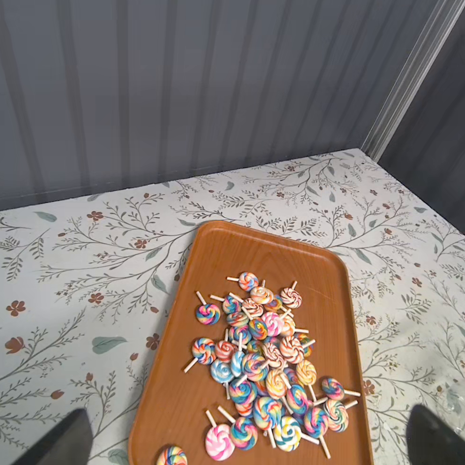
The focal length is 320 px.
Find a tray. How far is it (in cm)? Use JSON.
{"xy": [264, 249], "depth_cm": 45.8}
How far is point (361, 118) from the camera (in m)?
0.708
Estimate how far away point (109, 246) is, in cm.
39.9
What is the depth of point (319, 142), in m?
0.682
